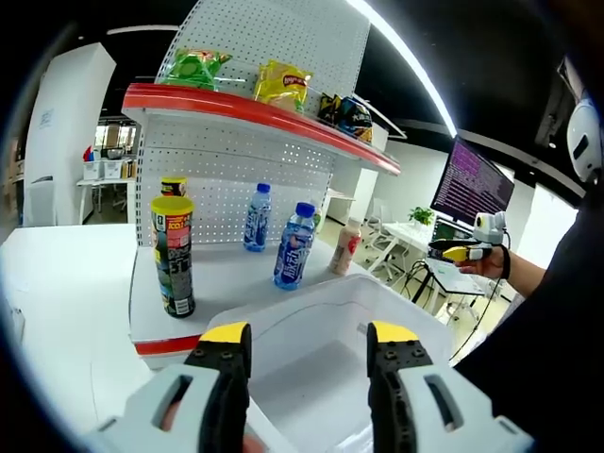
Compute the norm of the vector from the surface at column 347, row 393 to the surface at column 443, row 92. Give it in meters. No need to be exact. 3.75 m
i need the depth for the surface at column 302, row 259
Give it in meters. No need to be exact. 0.44 m
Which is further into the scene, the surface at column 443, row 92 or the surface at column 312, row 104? the surface at column 443, row 92
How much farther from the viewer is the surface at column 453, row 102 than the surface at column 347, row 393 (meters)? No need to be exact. 1.81 m
